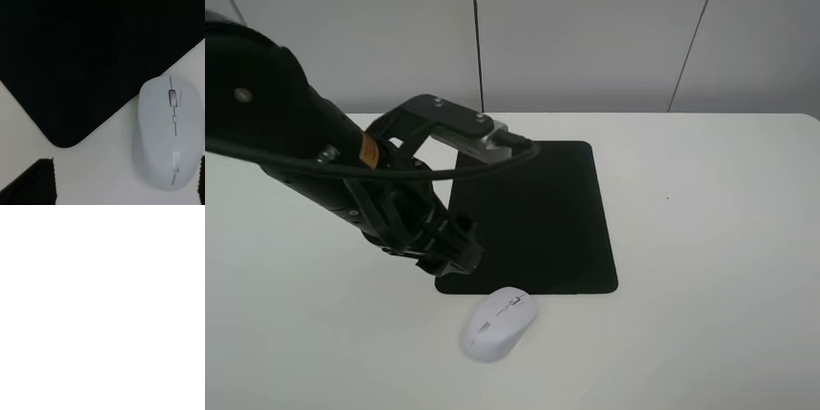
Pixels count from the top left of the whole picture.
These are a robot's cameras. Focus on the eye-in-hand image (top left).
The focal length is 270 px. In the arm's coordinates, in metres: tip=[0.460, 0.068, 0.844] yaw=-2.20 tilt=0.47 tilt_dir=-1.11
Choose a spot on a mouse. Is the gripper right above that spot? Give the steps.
Mouse: at (169, 132)
Where the gripper would land: (92, 134)
Gap right in the image ≈ 0.061 m
Gap up in the image ≈ 0.004 m
Image right, in the arm's axes = (cos(yaw), sin(yaw)) = (cos(-2.20), sin(-2.20)) = (-0.589, -0.808)
Image up, in the arm's axes = (-sin(yaw), cos(yaw)) = (0.808, -0.589)
Move = gap right · image right + gap up · image up = 0.061 · (-0.589, -0.808) + 0.004 · (0.808, -0.589) = (-0.033, -0.052) m
New position = tip + move = (0.460, 0.068) + (-0.033, -0.052) = (0.427, 0.016) m
Distance to move = √((-0.033)² + (-0.052)²) = 0.062 m
Lined up (within 0.02 m)? 0.062 ≥ 0.02, so no
